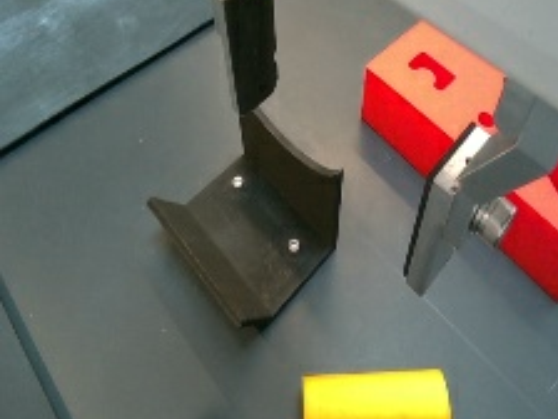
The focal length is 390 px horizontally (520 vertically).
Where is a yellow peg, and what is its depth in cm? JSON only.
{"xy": [377, 407], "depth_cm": 26.1}
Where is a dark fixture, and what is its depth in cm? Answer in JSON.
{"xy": [250, 230], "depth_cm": 34.2}
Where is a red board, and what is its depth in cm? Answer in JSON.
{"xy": [437, 96], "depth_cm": 35.8}
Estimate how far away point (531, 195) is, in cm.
30.8
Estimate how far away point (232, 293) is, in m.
0.292
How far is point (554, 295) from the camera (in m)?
0.322
